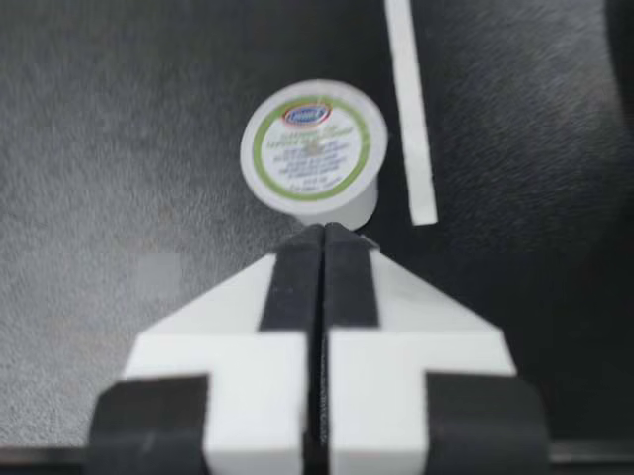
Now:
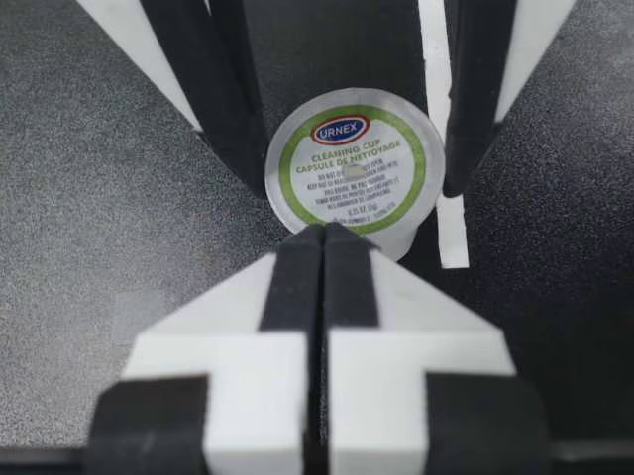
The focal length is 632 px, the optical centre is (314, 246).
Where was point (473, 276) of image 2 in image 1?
[440, 230]
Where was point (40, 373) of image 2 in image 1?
[76, 328]
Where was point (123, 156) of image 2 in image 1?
[138, 144]
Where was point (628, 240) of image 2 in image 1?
[568, 193]
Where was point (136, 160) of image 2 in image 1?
[149, 147]
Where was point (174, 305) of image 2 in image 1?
[189, 265]
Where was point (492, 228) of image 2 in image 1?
[455, 188]
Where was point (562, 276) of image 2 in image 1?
[514, 225]
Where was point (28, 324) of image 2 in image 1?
[64, 288]
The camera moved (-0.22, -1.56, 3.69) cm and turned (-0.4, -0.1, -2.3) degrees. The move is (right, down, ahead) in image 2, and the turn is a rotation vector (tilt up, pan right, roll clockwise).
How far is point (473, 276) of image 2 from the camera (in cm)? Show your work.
In image 1: (440, 230)
Lens distortion: small
With the camera's turn undone = (440, 230) rotated by (0.4, 0.1, 2.3) degrees = (442, 231)
Parallax in y = 231 - 276 = -45 px
Pixels from centre = 231 - 246 = -15 px
Depth = (focal length * move down - pixels from centre * move ahead) / parallax = (632 * (-1.56) - (-15) * 3.69) / (-45) = (-985.92 - (-55.35)) / (-45) = -930.57 / (-45) = 20.7 cm
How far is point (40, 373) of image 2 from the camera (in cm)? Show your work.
In image 1: (76, 328)
Lens distortion: small
With the camera's turn undone = (76, 328) rotated by (0.4, 0.1, 2.3) degrees = (74, 314)
Parallax in y = 314 - 373 = -59 px
Pixels from centre = 314 - 246 = 68 px
Depth = (focal length * move down - pixels from centre * move ahead) / parallax = (632 * (-1.56) - 68 * 3.69) / (-59) = (-985.92 - 250.92) / (-59) = -1236.84 / (-59) = 21.0 cm
